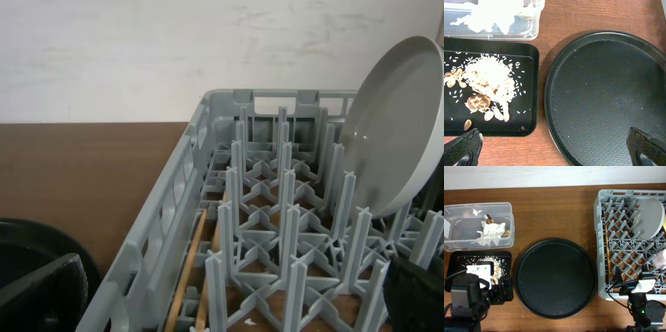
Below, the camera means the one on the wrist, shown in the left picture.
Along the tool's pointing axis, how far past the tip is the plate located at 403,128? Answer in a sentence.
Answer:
Projected onto the approach axis, the distance from the fingertips to the plate located at 403,128 comes to 23 cm.
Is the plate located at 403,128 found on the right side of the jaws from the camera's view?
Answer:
Yes.
